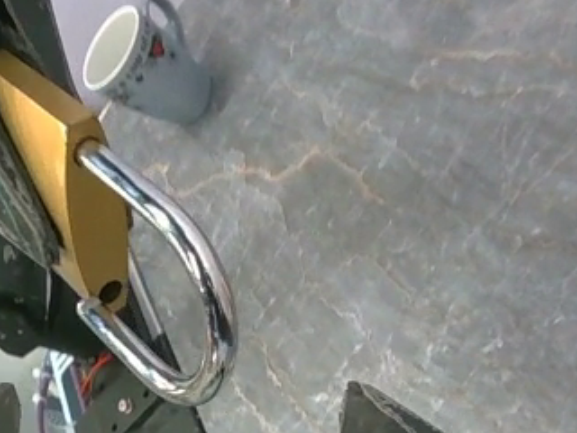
1. What is the distance between the camera and the shackle at <179, 294>? In mm, please. Digits only.
531
2. Exercise: find the lateral displacement from the fingertips to the shackle at <179, 294>. In mm, please.
4 left
